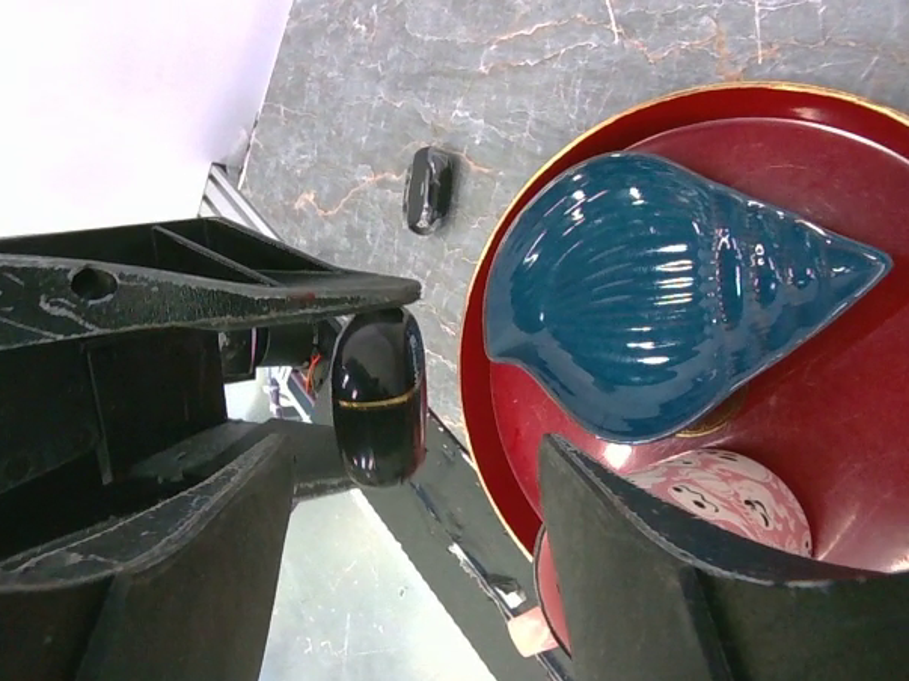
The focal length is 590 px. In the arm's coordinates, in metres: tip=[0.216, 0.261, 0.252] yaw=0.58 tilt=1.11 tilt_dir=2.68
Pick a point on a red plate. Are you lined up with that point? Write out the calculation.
Red plate: pixel (816, 151)
Spot straight below the gripper: (416, 445)
Gap right in the image ≈ 0.042 m
Gap up in the image ≈ 0.124 m
Image right, in the arm's axes = (cos(yaw), sin(yaw)) = (cos(0.58), sin(0.58)) = (0.836, 0.548)
Image up, in the arm's axes = (-sin(yaw), cos(yaw)) = (-0.548, 0.836)
Move = gap right × image right + gap up × image up = 0.042 × (0.836, 0.548) + 0.124 × (-0.548, 0.836) = (-0.033, 0.127) m
Target = tip + move = (0.216, 0.261) + (-0.033, 0.127) = (0.183, 0.388) m
Distance to move = √((-0.033)² + 0.127²) = 0.131 m
Lined up (within 0.02 m)? 0.131 ≥ 0.02, so no
